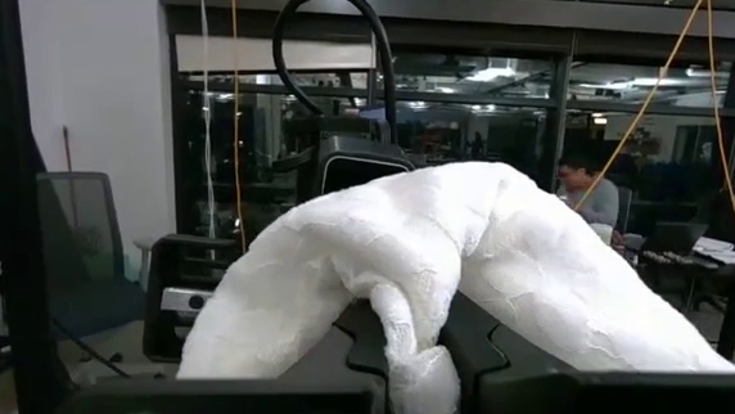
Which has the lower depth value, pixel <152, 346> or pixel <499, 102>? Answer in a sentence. Between pixel <152, 346> and pixel <499, 102>, the lens is nearest to pixel <152, 346>.
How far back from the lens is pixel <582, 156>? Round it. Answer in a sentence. From the look of it, pixel <582, 156> is 3.5 m from the camera.
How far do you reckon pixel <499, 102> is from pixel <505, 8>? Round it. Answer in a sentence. The estimated distance from pixel <505, 8> to pixel <499, 102> is 0.7 m.
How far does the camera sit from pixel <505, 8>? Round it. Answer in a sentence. The range from the camera to pixel <505, 8> is 3.2 m.
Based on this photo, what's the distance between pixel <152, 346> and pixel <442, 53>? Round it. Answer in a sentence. In the real scene, pixel <152, 346> and pixel <442, 53> are separated by 3.5 m, point to point.
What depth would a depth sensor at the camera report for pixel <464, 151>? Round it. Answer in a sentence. From where the picture was taken, pixel <464, 151> is about 3.6 m away.
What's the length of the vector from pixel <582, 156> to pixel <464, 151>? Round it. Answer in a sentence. The 3D distance between pixel <582, 156> and pixel <464, 151> comes to 1.0 m.
